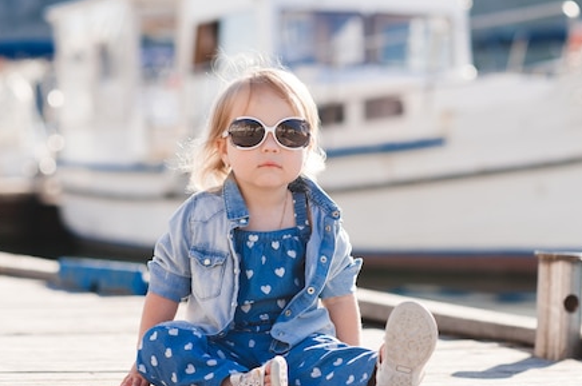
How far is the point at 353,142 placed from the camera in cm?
986

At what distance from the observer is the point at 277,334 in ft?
9.54

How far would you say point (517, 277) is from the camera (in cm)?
970

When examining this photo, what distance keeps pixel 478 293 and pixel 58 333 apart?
5.52m

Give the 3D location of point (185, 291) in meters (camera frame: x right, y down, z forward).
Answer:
(-0.27, 0.25, 3.03)

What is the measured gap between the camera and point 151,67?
12.5 meters

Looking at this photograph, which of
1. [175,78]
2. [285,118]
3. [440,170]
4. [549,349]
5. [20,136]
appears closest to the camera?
[285,118]

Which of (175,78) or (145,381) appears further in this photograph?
(175,78)

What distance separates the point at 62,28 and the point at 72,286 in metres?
7.91

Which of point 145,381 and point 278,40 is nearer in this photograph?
point 145,381

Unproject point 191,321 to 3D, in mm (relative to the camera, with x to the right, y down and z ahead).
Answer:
(-253, 328, 3023)

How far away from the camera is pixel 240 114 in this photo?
2.96m

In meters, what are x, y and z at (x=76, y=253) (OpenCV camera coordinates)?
(-2.45, 0.69, 13.54)

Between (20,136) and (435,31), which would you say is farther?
(20,136)

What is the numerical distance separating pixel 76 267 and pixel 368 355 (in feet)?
10.7

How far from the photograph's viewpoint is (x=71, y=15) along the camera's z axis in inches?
507

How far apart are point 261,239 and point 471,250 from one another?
22.8 ft

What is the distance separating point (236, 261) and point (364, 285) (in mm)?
6976

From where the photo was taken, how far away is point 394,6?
34.8ft

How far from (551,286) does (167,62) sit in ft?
32.3

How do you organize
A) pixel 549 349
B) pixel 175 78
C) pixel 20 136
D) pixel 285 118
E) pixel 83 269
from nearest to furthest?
pixel 285 118, pixel 549 349, pixel 83 269, pixel 175 78, pixel 20 136

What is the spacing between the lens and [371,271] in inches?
397

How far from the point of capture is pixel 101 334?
421 centimetres
